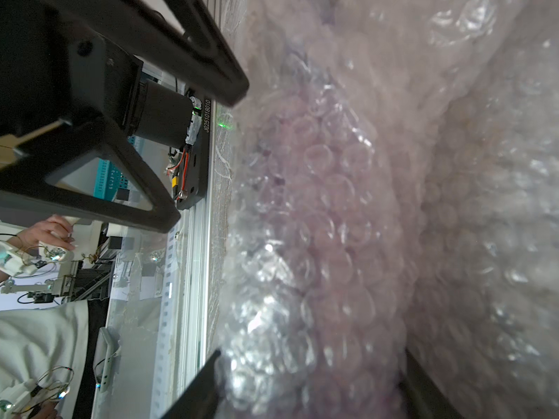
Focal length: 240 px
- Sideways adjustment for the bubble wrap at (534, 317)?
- 0.064 m right.
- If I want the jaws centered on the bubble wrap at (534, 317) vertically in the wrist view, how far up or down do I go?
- 0.030 m up.
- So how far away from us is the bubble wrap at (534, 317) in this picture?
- 0.068 m.
